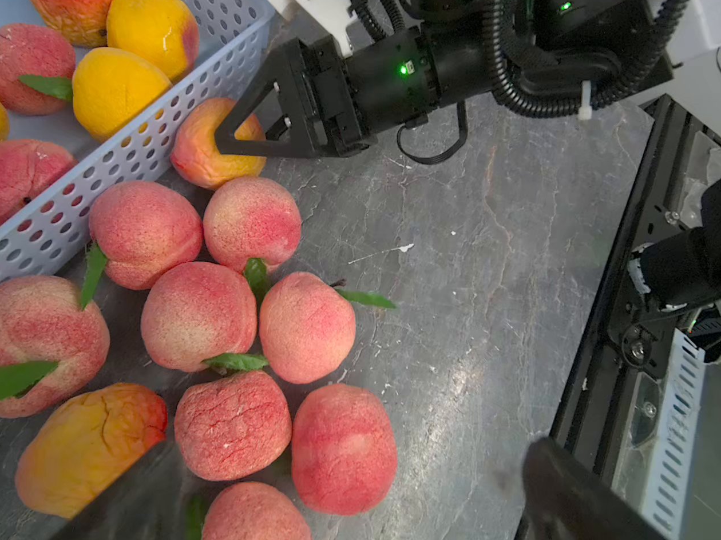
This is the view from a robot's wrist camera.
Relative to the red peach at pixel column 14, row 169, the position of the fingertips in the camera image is lower.
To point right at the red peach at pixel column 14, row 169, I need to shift 212 mm left and 15 mm up.
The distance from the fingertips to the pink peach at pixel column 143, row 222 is 205 mm.
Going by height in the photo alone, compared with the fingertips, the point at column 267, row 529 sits lower.
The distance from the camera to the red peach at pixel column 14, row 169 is 241 mm.
